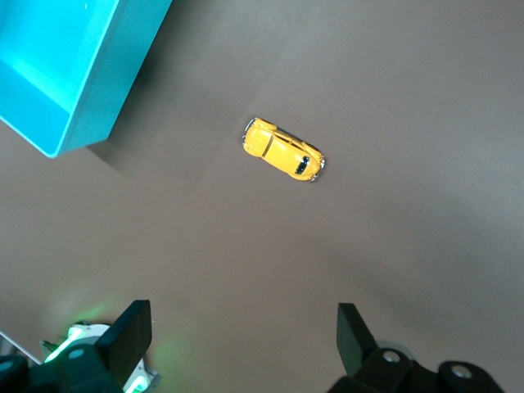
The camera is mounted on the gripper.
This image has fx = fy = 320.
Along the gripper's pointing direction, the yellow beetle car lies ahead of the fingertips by 25 centimetres.
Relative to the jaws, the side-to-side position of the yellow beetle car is 1 centimetre right.
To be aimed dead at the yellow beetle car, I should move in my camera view up.
